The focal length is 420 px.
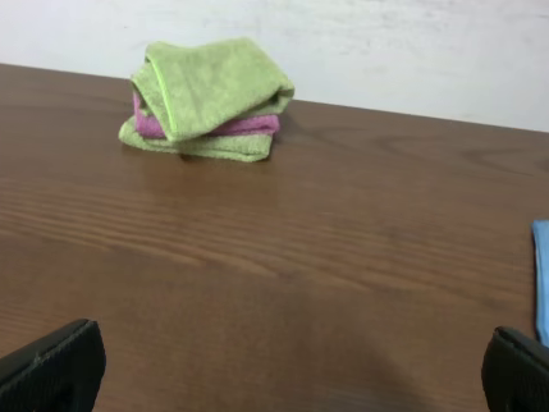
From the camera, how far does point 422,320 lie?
0.304 metres

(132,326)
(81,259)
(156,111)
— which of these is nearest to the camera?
(132,326)

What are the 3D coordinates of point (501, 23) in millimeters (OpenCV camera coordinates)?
(308, -248, 543)

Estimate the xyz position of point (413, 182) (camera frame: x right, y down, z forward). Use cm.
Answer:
(15.5, -2.6, 45.6)

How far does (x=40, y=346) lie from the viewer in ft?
0.258

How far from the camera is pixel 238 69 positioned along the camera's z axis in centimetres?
46.7

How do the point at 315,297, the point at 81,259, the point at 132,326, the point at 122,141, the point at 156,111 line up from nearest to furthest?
the point at 132,326 → the point at 315,297 → the point at 81,259 → the point at 156,111 → the point at 122,141

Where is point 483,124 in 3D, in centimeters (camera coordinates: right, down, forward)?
(30.6, -11.9, 59.1)

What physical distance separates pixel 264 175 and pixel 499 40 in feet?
1.288

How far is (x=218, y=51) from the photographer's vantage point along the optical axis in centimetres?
47.1

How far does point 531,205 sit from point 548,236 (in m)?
0.064

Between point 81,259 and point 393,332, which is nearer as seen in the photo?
point 393,332

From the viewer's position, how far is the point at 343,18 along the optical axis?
57.4 centimetres

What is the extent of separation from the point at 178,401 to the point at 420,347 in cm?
16.3

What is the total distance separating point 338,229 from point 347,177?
9.2 centimetres

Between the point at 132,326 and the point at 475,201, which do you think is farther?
the point at 475,201

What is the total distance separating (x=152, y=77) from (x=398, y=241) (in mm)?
287

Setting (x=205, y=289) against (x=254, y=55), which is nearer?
(x=205, y=289)

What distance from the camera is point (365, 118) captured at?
583 millimetres

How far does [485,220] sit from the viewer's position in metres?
0.406

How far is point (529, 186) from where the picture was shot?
0.462 meters

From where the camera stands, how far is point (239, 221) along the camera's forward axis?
385 mm

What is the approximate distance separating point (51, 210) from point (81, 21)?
39.2cm
